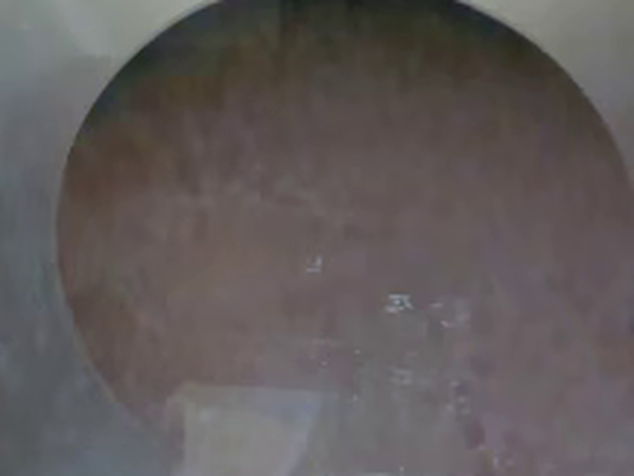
At what distance from the camera does the spot at pixel (x=165, y=62) appear? No need to be exact. Tell me briefly. -> Looks like 7 centimetres.
Please give distance of the spot at pixel (x=112, y=18) from the spot at pixel (x=463, y=229). No need to be exact. Tell me briefly. -> Estimated: 3 centimetres.
how far between the spot at pixel (x=74, y=287) and the spot at pixel (x=337, y=290)
No need to be exact. Tell me briefly. -> Roughly 2 centimetres in a straight line.
What distance separates the spot at pixel (x=112, y=18) from the camera? No need to be exact. Tell me briefly. -> It's about 7 centimetres away.
What's the depth to the spot at pixel (x=463, y=229)? No need to be exact. Tell me briefly. -> Depth: 8 centimetres.
what is distance between the spot at pixel (x=153, y=185) and the spot at pixel (x=165, y=62)
No need to be exact. Tell me briefly. -> approx 1 centimetre
